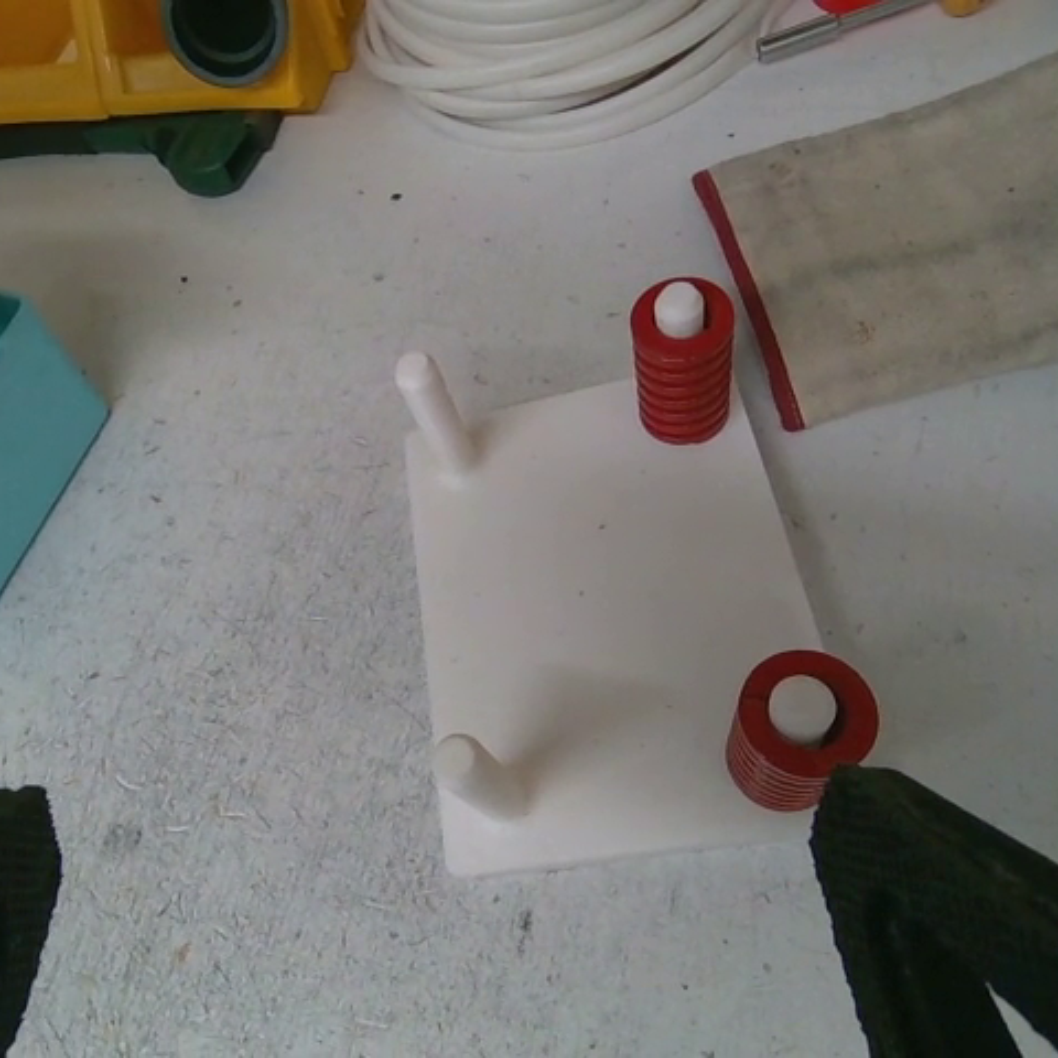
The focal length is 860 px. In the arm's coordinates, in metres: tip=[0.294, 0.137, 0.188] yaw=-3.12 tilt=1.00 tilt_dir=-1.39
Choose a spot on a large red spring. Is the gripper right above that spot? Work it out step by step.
Large red spring: at (684, 373)
Going straight down, the gripper lands at: (579, 931)
Gap right in the image ≈ 0.051 m
Gap up in the image ≈ 0.147 m
Image right, in the arm's axes = (cos(yaw), sin(yaw)) = (cos(-3.12), sin(-3.12)) = (-1.000, -0.022)
Image up, in the arm's axes = (-sin(yaw), cos(yaw)) = (0.022, -1.000)
Move = gap right × image right + gap up × image up = 0.051 × (-1.000, -0.022) + 0.147 × (0.022, -1.000) = (-0.048, -0.148) m
Goal = tip + move = (0.294, 0.137) + (-0.048, -0.148) = (0.246, -0.011) m
Length of the move = √((-0.048)² + (-0.148)²) = 0.156 m
Lined up (within 0.02 m)? 0.156 ≥ 0.02, so no
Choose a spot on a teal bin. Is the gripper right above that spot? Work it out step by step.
Teal bin: at (7, 417)
Going straight down, the gripper lands at: (579, 931)
Gap right in the image ≈ -0.202 m
Gap up in the image ≈ 0.183 m
Image right, in the arm's axes = (cos(yaw), sin(yaw)) = (cos(-3.12), sin(-3.12)) = (-1.000, -0.022)
Image up, in the arm's axes = (-sin(yaw), cos(yaw)) = (0.022, -1.000)
Move = gap right × image right + gap up × image up = -0.202 × (-1.000, -0.022) + 0.183 × (0.022, -1.000) = (0.206, -0.179) m
Goal = tip + move = (0.294, 0.137) + (0.206, -0.179) = (0.500, -0.042) m
Length of the move = √(0.206² + (-0.179)²) = 0.273 m
Lined up (within 0.02 m)? 0.273 ≥ 0.02, so no
